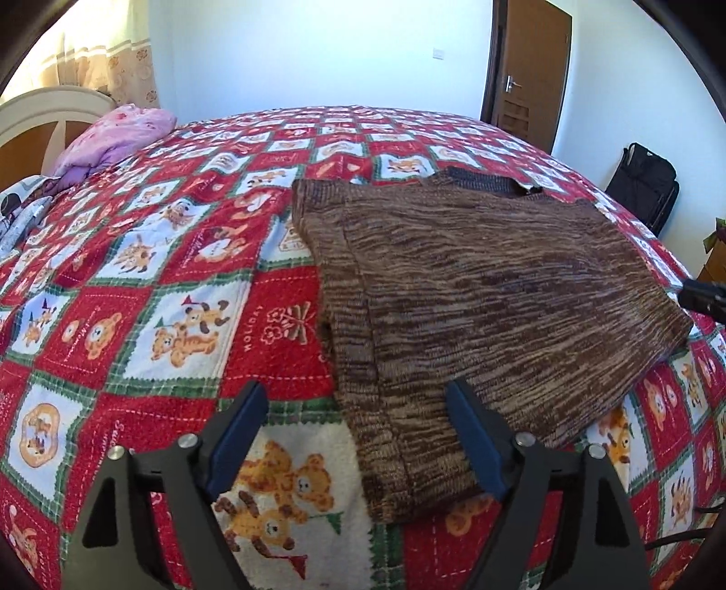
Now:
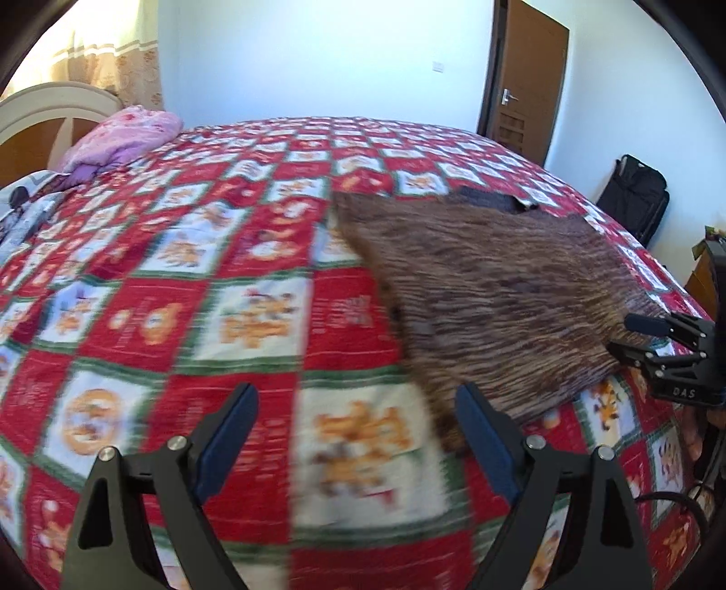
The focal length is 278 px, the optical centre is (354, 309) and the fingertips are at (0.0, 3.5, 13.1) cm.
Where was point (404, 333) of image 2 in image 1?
[336, 360]
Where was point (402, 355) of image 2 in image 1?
[335, 386]
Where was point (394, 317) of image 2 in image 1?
[326, 336]
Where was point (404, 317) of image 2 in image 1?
[334, 338]
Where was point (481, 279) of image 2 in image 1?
[458, 276]
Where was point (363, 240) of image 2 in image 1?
[311, 234]
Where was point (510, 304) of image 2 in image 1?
[494, 310]
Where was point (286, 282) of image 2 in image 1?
[225, 288]
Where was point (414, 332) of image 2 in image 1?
[347, 360]
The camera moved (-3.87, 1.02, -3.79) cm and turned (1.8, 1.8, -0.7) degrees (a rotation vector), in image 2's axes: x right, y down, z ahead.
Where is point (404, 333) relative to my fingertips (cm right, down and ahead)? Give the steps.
Match in image 1: (336, 360)
Lens distortion: small
Without the rotation = (336, 360) rotated by (-1.8, -1.8, 0.7) degrees = (326, 369)
Parallax in x = 326 − 404 = -78 px
Pixels from centre = 326 − 354 = -28 px
Depth = (focal length × move right − pixels from centre × move ahead) / parallax = (278 × (-3.87) − (-28) × (-3.79)) / (-78) = (-1075.86 − 106.12) / (-78) = -1181.98 / (-78) = 15.2 cm
Right of the camera = (x − centre x) × depth / focal length = (404 − 354) × 15.2 / 278 = 2.7 cm
Down from the camera = (y − centre y) × depth / focal length = (333 − 309) × 15.2 / 278 = 1.3 cm
Offset = (right, down, depth) − fingertips = (2.7, 1.3, 15.2) − (0.0, 3.5, 13.1) = (2.7, -2.2, 2.1) cm
Between the fingers? no
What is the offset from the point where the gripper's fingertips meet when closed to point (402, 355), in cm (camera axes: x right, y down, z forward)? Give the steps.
Match in image 1: (335, 386)
Lens distortion: small
Without the rotation = (335, 386) rotated by (-1.8, -1.8, 0.7) degrees = (325, 395)
Parallax in x = 325 − 402 = -77 px
Pixels from centre = 325 − 354 = -29 px
Depth = (focal length × move right − pixels from centre × move ahead) / parallax = (278 × (-3.87) − (-29) × (-3.79)) / (-77) = (-1075.86 − 109.91) / (-77) = -1185.77 / (-77) = 15.4 cm
Right of the camera = (x − centre x) × depth / focal length = (402 − 354) × 15.4 / 278 = 2.7 cm
Down from the camera = (y − centre y) × depth / focal length = (355 − 309) × 15.4 / 278 = 2.5 cm
Offset = (right, down, depth) − fingertips = (2.7, 2.5, 15.4) − (0.0, 3.5, 13.1) = (2.7, -1.0, 2.3) cm
Between the fingers? no
